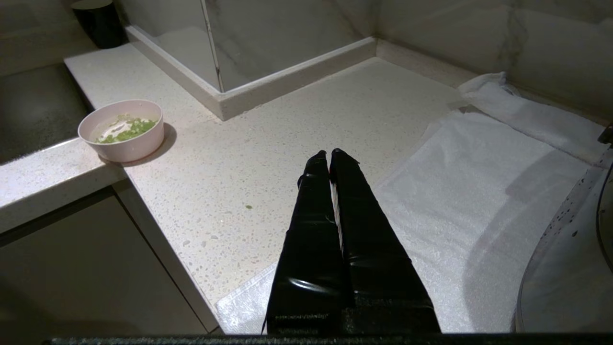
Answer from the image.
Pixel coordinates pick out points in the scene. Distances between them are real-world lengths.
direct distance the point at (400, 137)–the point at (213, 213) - 30 cm
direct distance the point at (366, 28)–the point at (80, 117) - 74 cm
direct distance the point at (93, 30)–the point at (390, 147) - 71 cm
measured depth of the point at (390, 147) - 46 cm
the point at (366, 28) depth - 66 cm
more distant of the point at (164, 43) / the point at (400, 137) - The point at (164, 43)
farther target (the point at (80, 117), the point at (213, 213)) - The point at (80, 117)
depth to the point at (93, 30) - 70 cm
